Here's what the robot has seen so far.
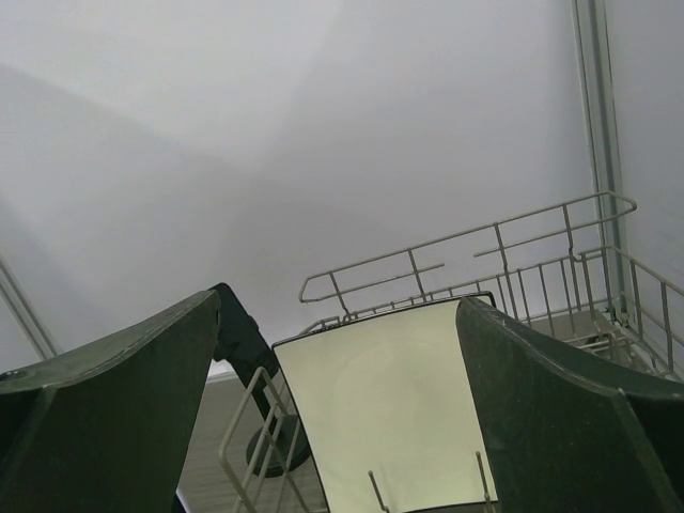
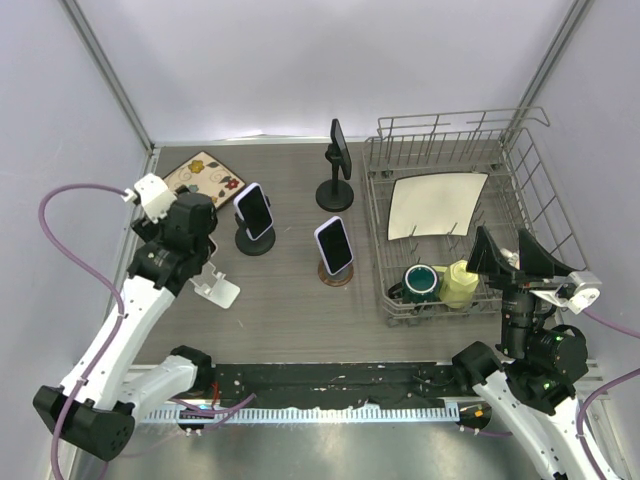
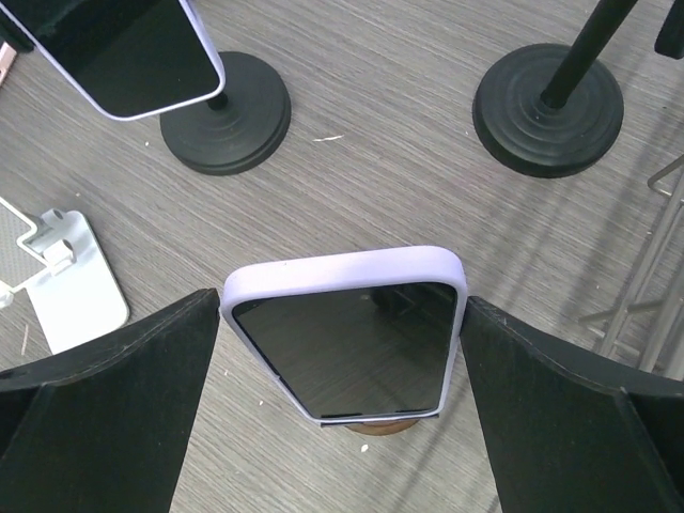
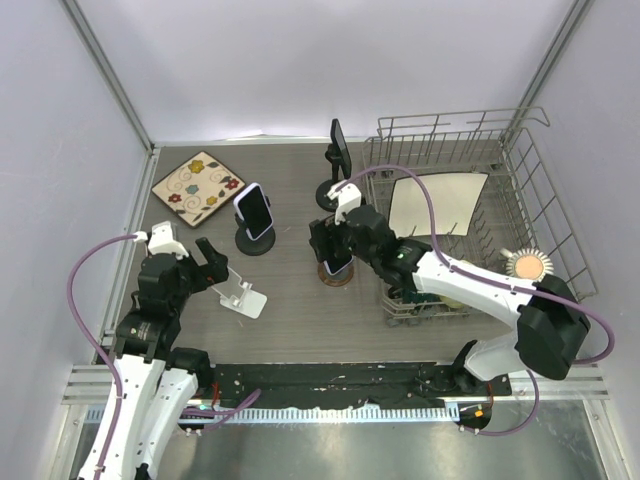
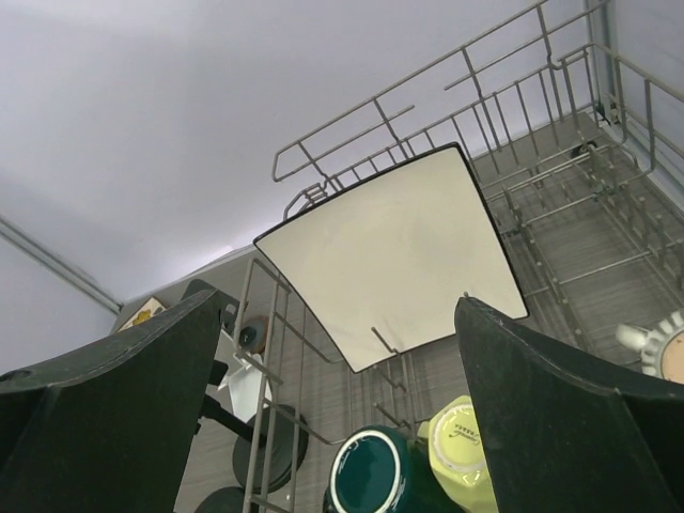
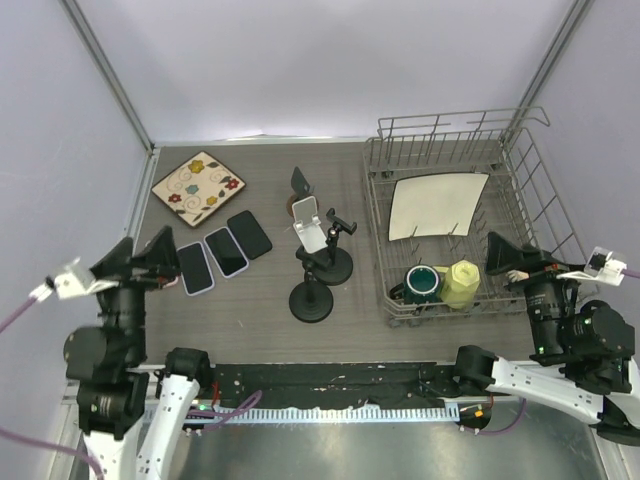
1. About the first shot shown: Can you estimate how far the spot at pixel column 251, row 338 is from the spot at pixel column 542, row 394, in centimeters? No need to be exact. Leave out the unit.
53
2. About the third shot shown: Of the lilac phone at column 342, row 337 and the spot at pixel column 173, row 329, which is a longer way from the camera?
lilac phone at column 342, row 337
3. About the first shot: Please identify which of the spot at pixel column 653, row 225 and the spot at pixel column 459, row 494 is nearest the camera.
spot at pixel column 459, row 494
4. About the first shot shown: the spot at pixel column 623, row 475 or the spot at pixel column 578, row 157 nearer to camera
spot at pixel column 623, row 475
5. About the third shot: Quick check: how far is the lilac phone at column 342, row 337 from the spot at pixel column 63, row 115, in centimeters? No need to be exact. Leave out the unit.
38
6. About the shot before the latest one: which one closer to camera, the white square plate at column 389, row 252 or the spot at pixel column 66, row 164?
white square plate at column 389, row 252
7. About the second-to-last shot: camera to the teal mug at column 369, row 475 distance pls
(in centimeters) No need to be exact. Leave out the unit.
33
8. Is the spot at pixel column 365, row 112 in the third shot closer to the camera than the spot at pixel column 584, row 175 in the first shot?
Yes.
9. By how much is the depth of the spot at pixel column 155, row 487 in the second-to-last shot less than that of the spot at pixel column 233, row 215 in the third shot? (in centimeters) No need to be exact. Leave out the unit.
24
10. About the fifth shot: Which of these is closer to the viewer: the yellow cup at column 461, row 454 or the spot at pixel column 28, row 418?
spot at pixel column 28, row 418
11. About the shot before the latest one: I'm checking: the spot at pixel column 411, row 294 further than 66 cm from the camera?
No.
